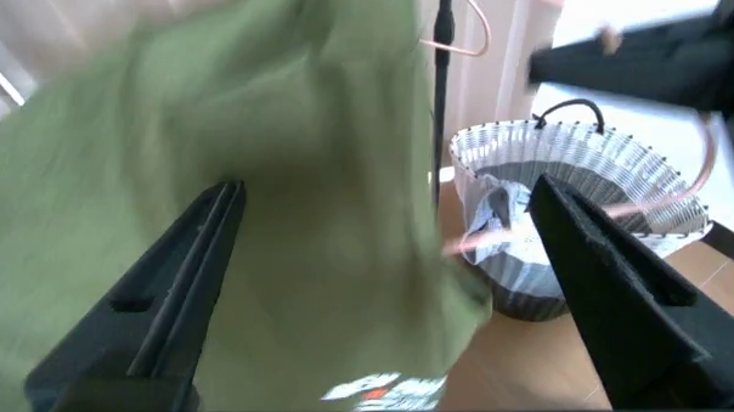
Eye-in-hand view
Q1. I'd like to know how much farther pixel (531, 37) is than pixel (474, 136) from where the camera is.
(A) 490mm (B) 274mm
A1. (B)

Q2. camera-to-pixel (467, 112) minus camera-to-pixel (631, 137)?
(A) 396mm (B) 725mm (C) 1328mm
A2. (A)

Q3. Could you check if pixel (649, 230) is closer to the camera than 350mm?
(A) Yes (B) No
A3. (B)

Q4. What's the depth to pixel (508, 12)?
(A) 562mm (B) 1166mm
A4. (B)

